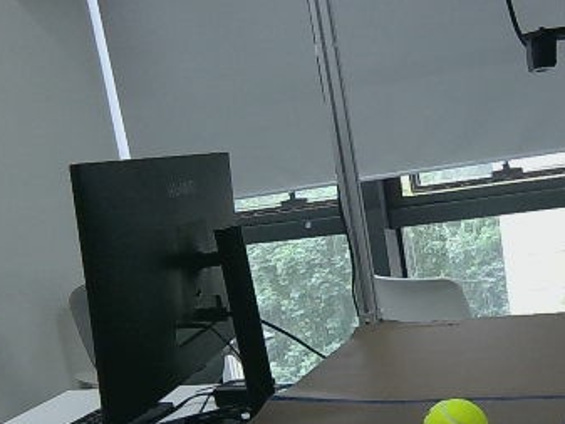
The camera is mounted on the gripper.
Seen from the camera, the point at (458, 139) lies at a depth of 2.43 m.
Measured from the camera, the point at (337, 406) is 0.96 m away.
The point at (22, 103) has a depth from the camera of 2.44 m.
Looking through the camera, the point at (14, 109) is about 2.41 m away.
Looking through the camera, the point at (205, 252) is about 1.23 m away.
